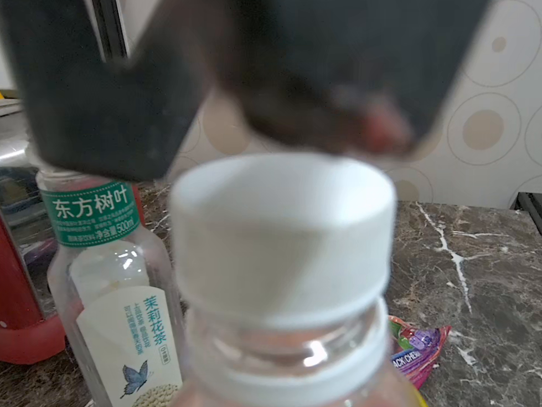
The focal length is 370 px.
- What would you say the width of the green label is?
- 2.6 centimetres
- How distant is the green label at (93, 215) from the bottle at (112, 286)?
- 3.5 centimetres
